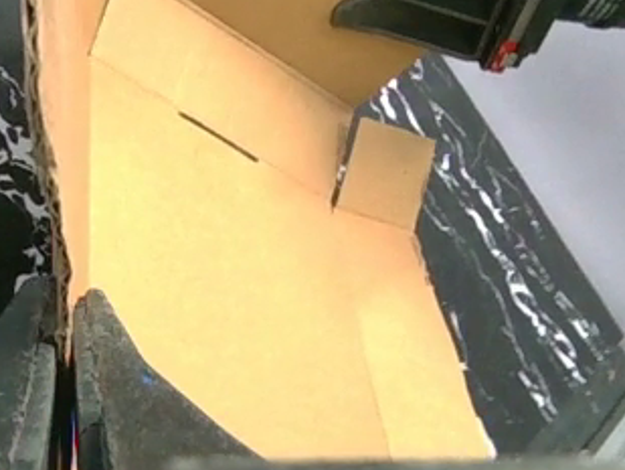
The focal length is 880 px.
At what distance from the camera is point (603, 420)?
2.345 ft

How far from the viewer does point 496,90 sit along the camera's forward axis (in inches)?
32.37

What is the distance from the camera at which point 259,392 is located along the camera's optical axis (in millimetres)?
402

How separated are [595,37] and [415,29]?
32.8cm

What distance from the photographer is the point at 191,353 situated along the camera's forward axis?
15.23 inches

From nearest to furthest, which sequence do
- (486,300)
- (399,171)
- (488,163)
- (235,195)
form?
(235,195) < (399,171) < (486,300) < (488,163)

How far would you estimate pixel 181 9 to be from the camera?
484 millimetres

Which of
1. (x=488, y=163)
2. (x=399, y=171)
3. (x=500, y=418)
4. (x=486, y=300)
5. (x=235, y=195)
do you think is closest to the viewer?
(x=235, y=195)

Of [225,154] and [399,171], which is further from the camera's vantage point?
[399,171]

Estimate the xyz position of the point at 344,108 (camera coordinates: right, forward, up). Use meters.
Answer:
(0.018, 0.564, 0.079)

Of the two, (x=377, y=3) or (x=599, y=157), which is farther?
(x=599, y=157)

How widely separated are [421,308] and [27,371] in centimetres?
44.3

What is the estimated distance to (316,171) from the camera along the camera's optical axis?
1.755ft

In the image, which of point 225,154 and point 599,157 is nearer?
point 225,154

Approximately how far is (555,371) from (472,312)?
88 millimetres

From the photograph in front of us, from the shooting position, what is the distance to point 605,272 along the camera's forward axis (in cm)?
82.5

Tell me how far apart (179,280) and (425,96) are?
1.325ft

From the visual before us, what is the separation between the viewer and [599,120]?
0.81 m

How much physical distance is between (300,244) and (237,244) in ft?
0.16

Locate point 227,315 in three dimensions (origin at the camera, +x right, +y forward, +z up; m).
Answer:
(-0.041, 0.416, -0.037)

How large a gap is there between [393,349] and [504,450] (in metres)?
0.15

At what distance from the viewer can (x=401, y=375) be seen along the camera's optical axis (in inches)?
18.94

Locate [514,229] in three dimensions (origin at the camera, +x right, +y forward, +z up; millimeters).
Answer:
(152, 755, 5)
